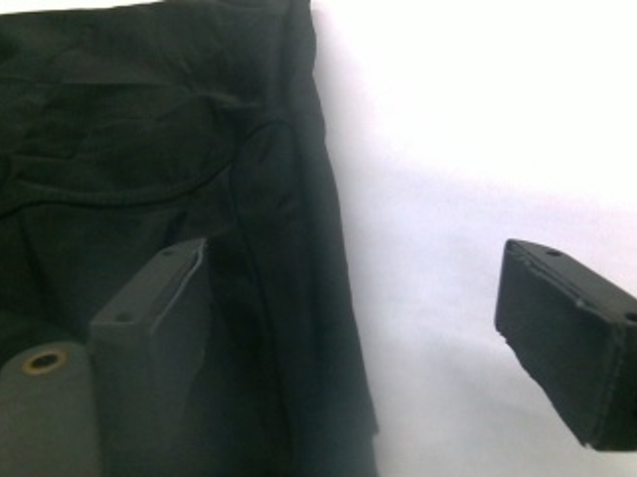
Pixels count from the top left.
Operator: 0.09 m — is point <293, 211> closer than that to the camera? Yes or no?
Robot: no
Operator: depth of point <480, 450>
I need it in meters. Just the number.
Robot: 0.119
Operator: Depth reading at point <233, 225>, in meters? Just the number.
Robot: 0.135
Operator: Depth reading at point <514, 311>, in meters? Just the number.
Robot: 0.091
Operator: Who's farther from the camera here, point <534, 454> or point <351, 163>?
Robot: point <351, 163>
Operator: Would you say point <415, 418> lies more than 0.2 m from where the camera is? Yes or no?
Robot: no
